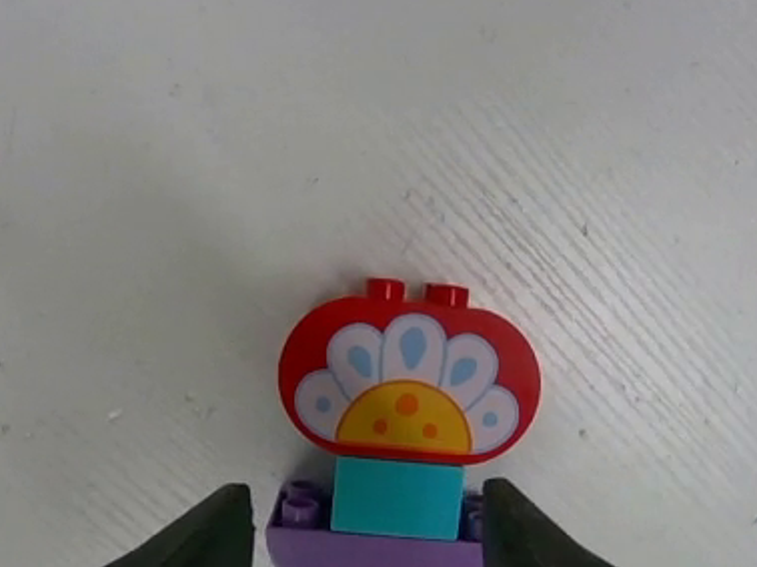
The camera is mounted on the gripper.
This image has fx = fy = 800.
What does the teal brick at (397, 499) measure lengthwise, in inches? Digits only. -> 1.2
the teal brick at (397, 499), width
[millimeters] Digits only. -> 19
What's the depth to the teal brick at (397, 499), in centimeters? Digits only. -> 19.5
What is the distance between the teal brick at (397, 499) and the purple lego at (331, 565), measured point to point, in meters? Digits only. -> 0.028
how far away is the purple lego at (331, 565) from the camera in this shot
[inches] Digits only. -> 8.1
